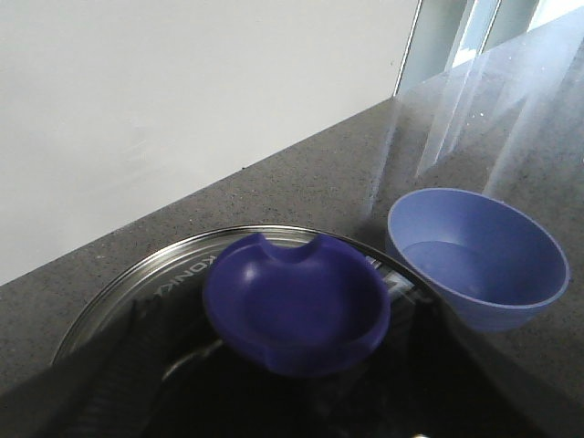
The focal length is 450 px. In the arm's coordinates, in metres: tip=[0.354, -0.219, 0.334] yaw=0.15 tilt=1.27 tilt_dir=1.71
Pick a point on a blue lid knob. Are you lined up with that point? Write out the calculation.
Blue lid knob: pixel (296, 301)
Going straight down, the gripper lands at: (284, 369)
Offset right in the picture ≈ 0.005 m
Offset up in the picture ≈ 0.031 m
Picture right, in the arm's axes = (cos(yaw), sin(yaw)) = (cos(0.15), sin(0.15)) = (0.989, 0.149)
Picture up, in the arm's axes = (-sin(yaw), cos(yaw)) = (-0.149, 0.989)
Move = offset right × picture right + offset up × picture up = 0.005 × (0.989, 0.149) + 0.031 × (-0.149, 0.989) = (0.000, 0.031) m
Goal = tip + move = (0.354, -0.219) + (0.000, 0.031) = (0.354, -0.188) m
Distance to move = √(0.000² + 0.031²) = 0.031 m
Lined up (within 0.02 m)? 0.031 ≥ 0.02, so no
